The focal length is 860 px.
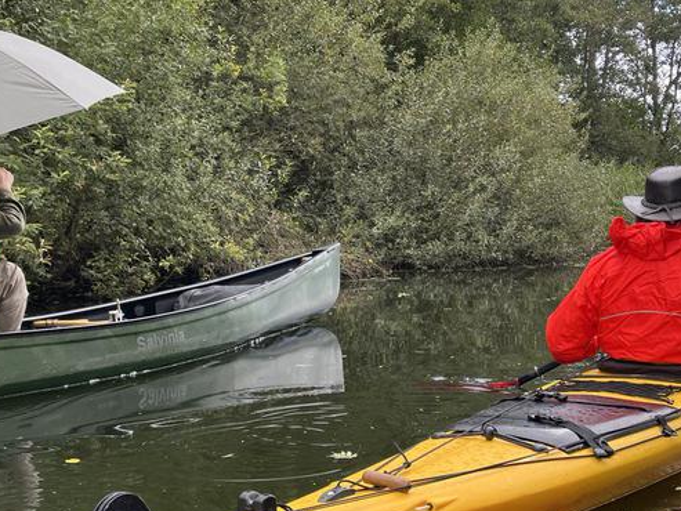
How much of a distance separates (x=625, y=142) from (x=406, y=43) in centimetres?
1284

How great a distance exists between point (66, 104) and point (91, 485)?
6.65 ft

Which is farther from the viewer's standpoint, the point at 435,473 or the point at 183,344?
the point at 183,344

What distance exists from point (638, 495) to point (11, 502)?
9.97 feet

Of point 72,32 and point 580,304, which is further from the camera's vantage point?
point 72,32

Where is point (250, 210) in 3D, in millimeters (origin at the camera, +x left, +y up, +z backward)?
(1370, 678, -13017)

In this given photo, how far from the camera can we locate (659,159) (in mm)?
33801

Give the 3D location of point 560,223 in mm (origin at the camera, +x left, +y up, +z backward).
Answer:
(-4607, 672, -18215)

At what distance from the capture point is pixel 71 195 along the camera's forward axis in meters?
9.67

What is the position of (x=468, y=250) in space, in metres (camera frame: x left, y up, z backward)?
(-2.47, 0.09, -16.67)

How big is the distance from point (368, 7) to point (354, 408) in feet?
48.0

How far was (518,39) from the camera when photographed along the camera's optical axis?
2868 centimetres

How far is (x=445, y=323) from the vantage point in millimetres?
10071

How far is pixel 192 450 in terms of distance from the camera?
498cm

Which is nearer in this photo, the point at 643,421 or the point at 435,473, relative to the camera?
the point at 435,473

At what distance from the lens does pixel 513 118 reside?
1832 cm

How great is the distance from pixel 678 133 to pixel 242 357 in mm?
29898

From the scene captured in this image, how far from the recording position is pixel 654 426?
407cm

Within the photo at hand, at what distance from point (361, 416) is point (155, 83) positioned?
240 inches

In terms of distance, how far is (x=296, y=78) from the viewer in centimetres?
1637

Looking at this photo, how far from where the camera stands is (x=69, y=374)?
21.7 ft

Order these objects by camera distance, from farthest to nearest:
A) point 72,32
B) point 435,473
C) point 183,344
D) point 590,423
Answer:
point 72,32
point 183,344
point 590,423
point 435,473

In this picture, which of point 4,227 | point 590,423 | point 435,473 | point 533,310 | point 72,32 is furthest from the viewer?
point 533,310
